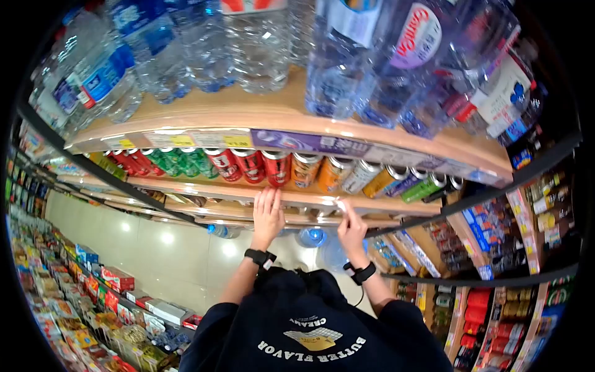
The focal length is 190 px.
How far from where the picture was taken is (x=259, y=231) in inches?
17.36

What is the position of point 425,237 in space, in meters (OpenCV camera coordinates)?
(0.649, 0.242, 0.779)

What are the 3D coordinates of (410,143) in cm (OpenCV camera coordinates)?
(12.8, -5.2, 18.2)

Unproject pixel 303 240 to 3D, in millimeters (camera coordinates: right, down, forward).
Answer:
(42, 311, 1157)

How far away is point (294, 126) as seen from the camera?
0.170 m

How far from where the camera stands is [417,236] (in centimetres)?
84.5

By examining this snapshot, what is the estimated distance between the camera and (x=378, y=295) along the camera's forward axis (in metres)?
0.358

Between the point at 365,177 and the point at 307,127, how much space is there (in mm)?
222

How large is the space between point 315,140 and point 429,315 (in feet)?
3.947

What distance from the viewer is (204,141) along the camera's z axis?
19.1cm

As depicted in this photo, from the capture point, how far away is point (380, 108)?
0.633 ft

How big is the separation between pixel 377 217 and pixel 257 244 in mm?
476

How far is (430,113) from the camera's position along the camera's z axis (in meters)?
0.201

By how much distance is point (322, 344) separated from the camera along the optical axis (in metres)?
0.199

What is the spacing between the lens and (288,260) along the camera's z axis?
1.335m
